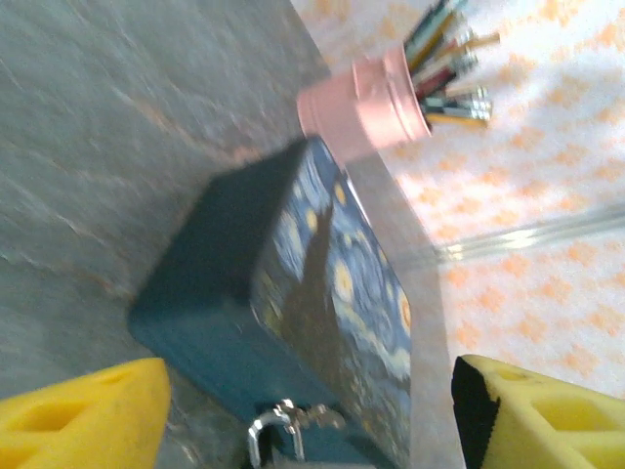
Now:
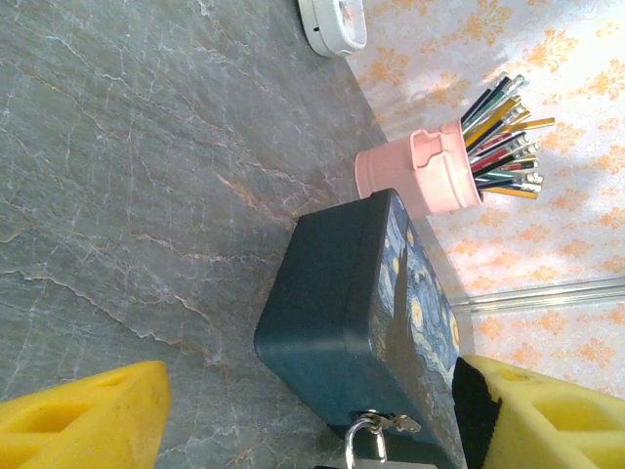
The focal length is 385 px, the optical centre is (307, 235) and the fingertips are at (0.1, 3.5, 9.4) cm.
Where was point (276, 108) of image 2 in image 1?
[194, 27]
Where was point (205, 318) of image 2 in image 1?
[102, 243]
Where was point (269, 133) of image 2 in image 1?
[184, 52]
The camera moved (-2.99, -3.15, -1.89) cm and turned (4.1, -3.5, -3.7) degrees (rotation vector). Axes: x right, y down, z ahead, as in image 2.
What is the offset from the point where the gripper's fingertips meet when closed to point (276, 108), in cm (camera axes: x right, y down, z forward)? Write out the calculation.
In image 1: (194, 27)
Lens distortion: small
With the camera's turn undone = (194, 27) rotated by (-4.1, 3.5, 3.7) degrees = (235, 58)
Parallax in y = 58 - 108 = -50 px
Pixels from centre = 58 - 235 = -177 px
Depth = (focal length · move down - pixels from centre · move ahead) / parallax = (385 · (-3.15) - (-177) · (-1.89)) / (-50) = (-1212.75 - 334.53) / (-50) = -1547.28 / (-50) = 30.9 cm
Right of the camera = (x - centre x) · depth / focal length = (276 - 307) · 30.9 / 385 = -2.5 cm
Down from the camera = (y - centre y) · depth / focal length = (108 - 235) · 30.9 / 385 = -10.2 cm
From the fingertips = (right, down, depth) - fingertips = (-2.5, -10.2, 30.9) - (0.1, 3.5, 9.4) = (-2.6, -13.7, 21.5) cm
Would closing now pinch that exact spot? no
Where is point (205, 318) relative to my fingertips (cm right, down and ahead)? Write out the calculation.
In image 1: (102, 243)
Lens distortion: small
With the camera's turn undone = (102, 243) rotated by (-4.1, 3.5, 3.7) degrees = (130, 258)
Parallax in x = 130 - 205 = -75 px
Pixels from centre = 130 - 307 = -177 px
Depth = (focal length · move right - pixels from centre · move ahead) / parallax = (385 · (-2.99) - (-177) · (-1.89)) / (-75) = (-1151.15 - 334.53) / (-75) = -1485.68 / (-75) = 19.8 cm
Right of the camera = (x - centre x) · depth / focal length = (205 - 307) · 19.8 / 385 = -5.2 cm
Down from the camera = (y - centre y) · depth / focal length = (318 - 235) · 19.8 / 385 = 4.3 cm
From the fingertips = (right, down, depth) - fingertips = (-5.2, 4.3, 19.8) - (0.1, 3.5, 9.4) = (-5.3, 0.8, 10.4) cm
Would closing now pinch that exact spot? no
